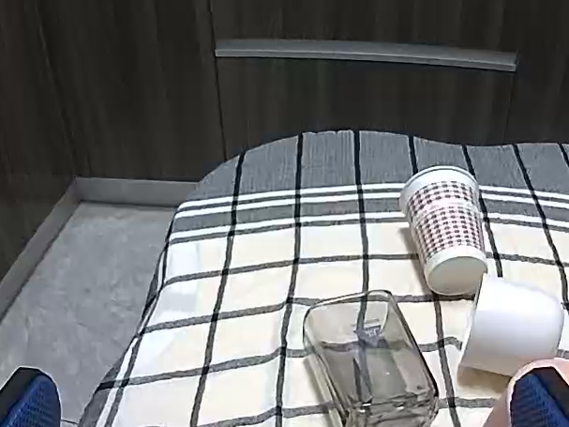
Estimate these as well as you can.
Does the patterned paper cup @ 444,229 measure narrower than 1 inch?
=> No
Which direction in the image, down or up, should the white cup @ 513,327 be moved toward the patterned paper cup @ 444,229?
=> Up
